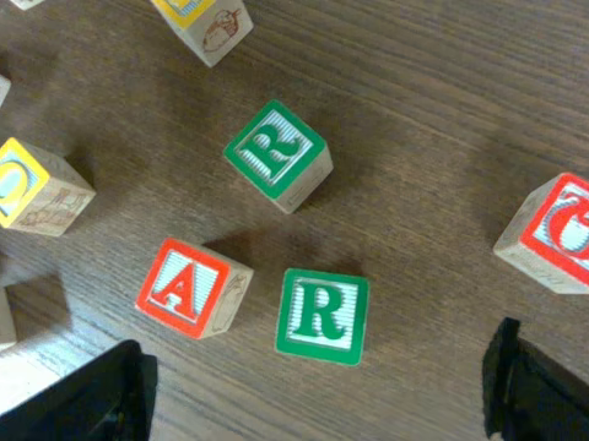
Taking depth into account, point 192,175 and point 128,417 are 12cm apart.
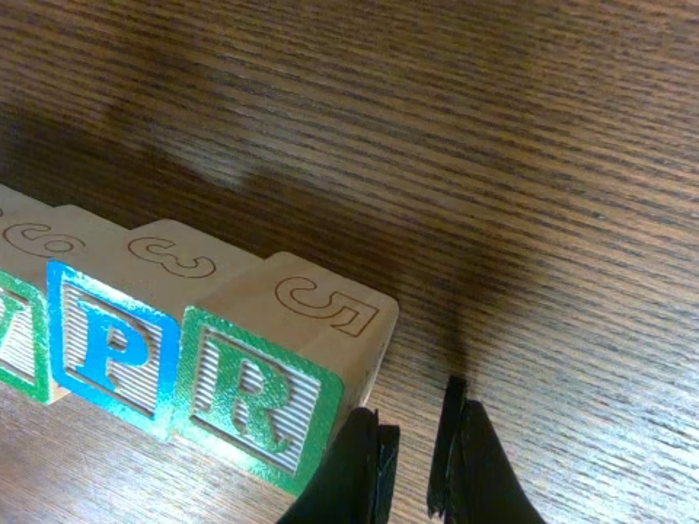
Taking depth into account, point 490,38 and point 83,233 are 9cm apart.
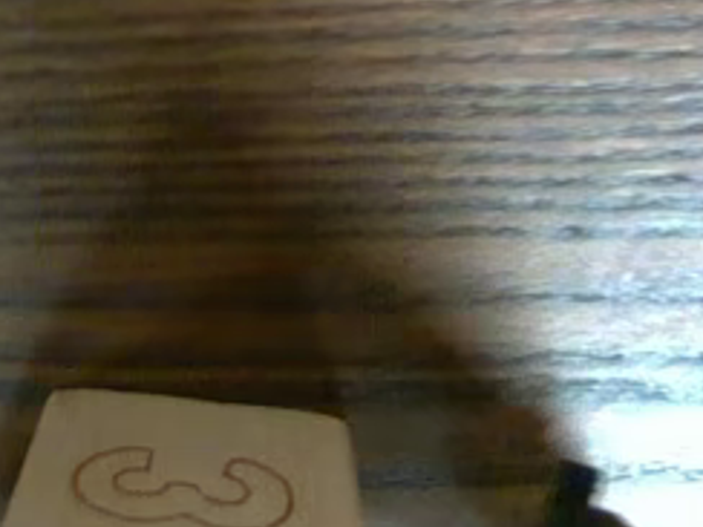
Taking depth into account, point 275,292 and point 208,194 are 1cm apart.
